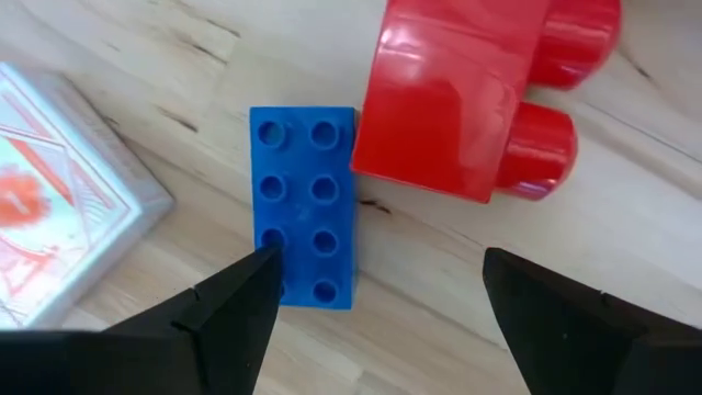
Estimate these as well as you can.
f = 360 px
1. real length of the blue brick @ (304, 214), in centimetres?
6.0 centimetres.
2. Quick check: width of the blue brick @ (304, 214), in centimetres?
3.1 centimetres.
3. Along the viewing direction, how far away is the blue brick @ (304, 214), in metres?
0.107 metres.
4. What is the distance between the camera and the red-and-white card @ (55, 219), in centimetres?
11.8 centimetres.
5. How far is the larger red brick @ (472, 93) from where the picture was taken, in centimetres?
8.4 centimetres.
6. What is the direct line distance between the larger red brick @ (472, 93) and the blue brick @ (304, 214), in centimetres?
5.7 centimetres.
